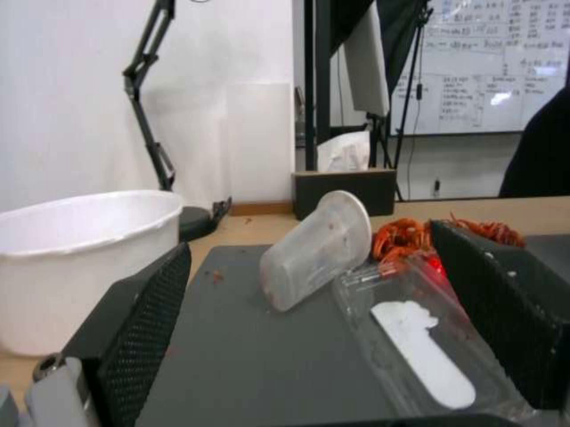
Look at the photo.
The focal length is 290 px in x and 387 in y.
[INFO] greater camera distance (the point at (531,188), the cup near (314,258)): point at (531,188)
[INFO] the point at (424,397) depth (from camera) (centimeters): 22.6
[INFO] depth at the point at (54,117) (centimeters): 70.9
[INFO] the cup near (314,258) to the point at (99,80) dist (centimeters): 65.3
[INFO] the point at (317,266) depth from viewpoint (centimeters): 34.3
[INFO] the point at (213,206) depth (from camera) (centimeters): 68.6
